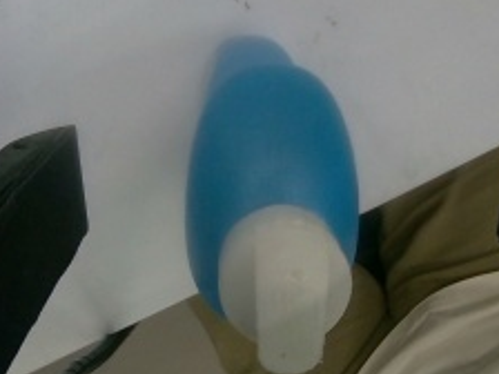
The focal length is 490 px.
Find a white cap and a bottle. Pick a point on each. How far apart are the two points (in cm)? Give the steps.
White cap: pixel (284, 263), depth ≈ 11.2 cm
Bottle: pixel (272, 176), depth ≈ 13.0 cm
Gap across the image ≈ 1.8 cm
Depth gap = 13.0 - 11.2 = 1.8 cm
Distance = √(gap across the image² + depth gap²) = √(1.8² + 1.8²) = 2.5 cm
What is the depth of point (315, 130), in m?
0.139
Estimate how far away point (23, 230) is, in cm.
7.6
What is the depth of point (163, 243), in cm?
31.7
